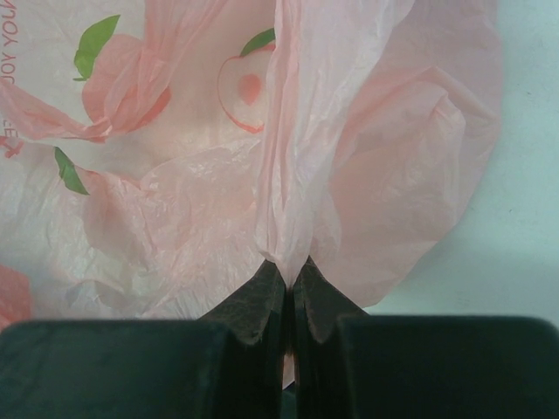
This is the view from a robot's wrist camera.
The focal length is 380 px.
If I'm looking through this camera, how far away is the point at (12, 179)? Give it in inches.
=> 9.3
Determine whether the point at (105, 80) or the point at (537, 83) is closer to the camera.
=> point at (537, 83)
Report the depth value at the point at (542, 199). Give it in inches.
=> 8.9
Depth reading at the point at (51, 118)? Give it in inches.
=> 9.7
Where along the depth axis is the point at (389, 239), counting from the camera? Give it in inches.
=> 9.2
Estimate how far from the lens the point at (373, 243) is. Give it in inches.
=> 9.2
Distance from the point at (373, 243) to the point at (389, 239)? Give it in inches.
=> 0.4
